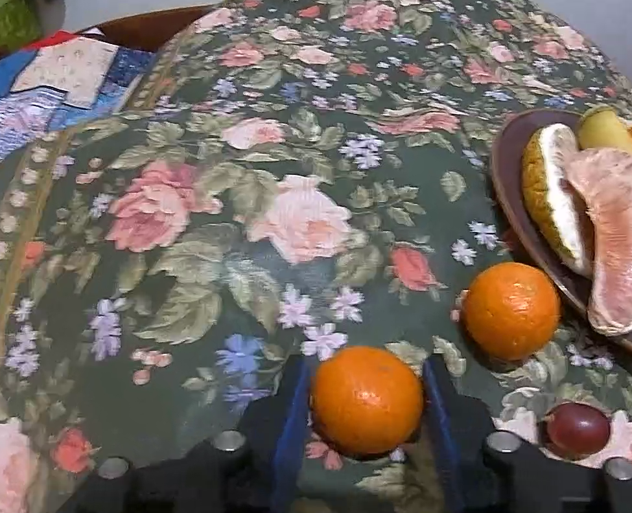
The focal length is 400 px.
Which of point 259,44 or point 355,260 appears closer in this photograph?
point 355,260

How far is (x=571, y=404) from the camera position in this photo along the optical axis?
11.5 centimetres

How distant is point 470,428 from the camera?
0.269ft

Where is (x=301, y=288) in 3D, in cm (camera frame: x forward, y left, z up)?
(14.8, 0.6, -1.2)

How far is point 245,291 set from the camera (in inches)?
5.66

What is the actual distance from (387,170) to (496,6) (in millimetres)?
457

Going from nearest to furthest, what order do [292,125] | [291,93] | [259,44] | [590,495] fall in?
[590,495], [292,125], [291,93], [259,44]

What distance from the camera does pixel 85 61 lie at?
0.616 meters

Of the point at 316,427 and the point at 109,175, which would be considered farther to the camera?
the point at 109,175

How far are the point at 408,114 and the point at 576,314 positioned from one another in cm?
20.4

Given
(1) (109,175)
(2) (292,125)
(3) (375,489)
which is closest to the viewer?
(3) (375,489)

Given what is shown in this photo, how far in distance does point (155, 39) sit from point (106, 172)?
664 mm

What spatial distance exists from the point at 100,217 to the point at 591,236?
9.29 inches

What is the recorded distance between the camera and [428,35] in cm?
39.5

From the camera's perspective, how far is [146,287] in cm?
14.5

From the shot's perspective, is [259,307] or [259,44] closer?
[259,307]

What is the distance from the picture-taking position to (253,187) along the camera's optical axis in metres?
0.173

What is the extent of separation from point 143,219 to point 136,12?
1.421 meters

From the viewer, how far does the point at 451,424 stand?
8.5cm

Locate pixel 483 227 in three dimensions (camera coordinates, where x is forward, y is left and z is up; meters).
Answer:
(0.175, -0.078, 0.014)

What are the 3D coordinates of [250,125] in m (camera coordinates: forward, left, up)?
(0.211, 0.037, 0.072)

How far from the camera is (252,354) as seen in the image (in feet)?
0.422

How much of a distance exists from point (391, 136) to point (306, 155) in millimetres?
50
